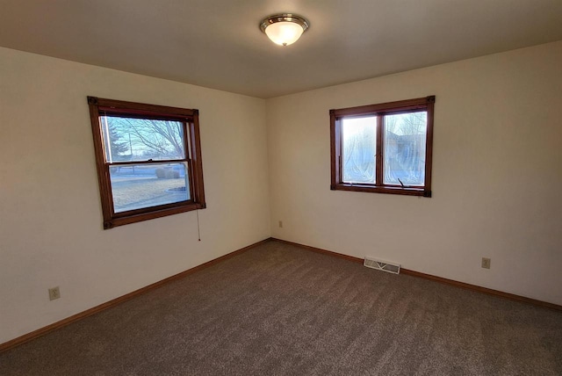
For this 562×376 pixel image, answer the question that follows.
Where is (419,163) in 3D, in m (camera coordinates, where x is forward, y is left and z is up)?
(3.07, -1.60, 0.28)

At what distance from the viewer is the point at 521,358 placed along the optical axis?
187 cm

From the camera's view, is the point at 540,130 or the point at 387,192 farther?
the point at 387,192

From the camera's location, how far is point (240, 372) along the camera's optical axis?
185 centimetres

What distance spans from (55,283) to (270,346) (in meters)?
2.00

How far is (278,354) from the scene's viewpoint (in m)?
2.00

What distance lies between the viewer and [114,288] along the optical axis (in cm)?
275

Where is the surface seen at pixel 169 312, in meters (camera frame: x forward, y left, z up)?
(2.57, 1.08, -1.21)

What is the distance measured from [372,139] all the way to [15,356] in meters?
4.00

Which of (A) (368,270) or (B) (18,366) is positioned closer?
(B) (18,366)

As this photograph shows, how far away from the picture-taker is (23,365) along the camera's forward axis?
1.97 metres

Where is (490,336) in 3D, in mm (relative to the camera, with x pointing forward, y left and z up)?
(2105, -1666, -1177)

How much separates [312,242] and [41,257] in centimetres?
314

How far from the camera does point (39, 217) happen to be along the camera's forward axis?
2277 millimetres

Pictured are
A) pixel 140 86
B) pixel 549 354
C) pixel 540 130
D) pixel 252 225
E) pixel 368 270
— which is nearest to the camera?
pixel 549 354

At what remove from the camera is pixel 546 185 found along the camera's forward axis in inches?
93.8

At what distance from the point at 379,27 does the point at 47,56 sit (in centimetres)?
271

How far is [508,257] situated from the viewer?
2613mm

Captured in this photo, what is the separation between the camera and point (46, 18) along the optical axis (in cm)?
166

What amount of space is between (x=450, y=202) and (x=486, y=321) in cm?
115

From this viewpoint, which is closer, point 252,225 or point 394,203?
point 394,203

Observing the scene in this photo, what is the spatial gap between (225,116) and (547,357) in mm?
3940

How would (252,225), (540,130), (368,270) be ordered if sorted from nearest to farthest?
(540,130)
(368,270)
(252,225)
